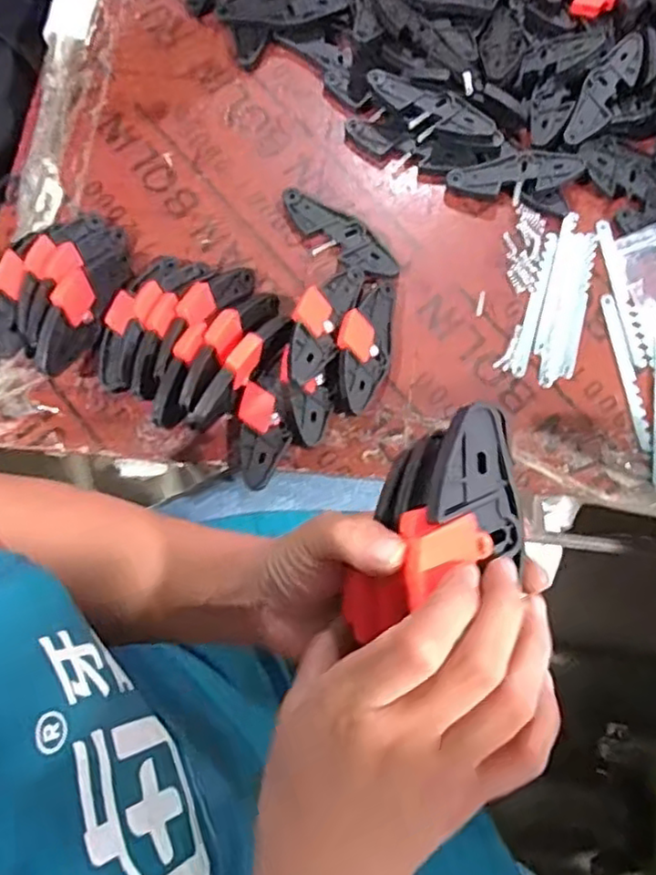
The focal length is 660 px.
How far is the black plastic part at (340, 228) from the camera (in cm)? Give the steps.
Edge pixels: (282, 193), (399, 274)
Real span ≈ 13.3 cm
Span in the image = √((399 − 282)² + (274 − 193)²) = 142 px
Distance from the camera = focal length × real span / span in the image = 660 × 13.3 / 142 = 61.8 cm
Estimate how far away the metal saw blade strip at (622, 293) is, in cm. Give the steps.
Edge pixels: (600, 220), (644, 367)
Real span ≈ 14.6 cm
Span in the image = √((644 − 600)² + (367 − 220)²) = 153 px
Distance from the camera = focal length × real span / span in the image = 660 × 14.6 / 153 = 63.0 cm
